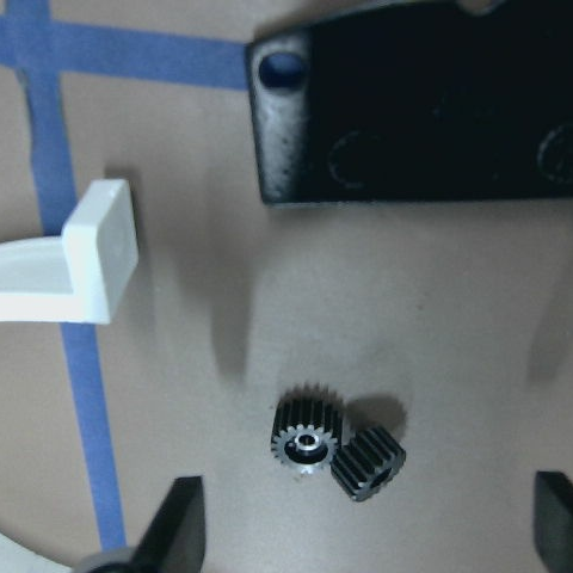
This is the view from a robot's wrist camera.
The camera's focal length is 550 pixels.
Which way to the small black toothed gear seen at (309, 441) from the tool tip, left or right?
Left

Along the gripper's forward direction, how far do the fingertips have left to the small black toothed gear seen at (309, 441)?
About 0.01 m

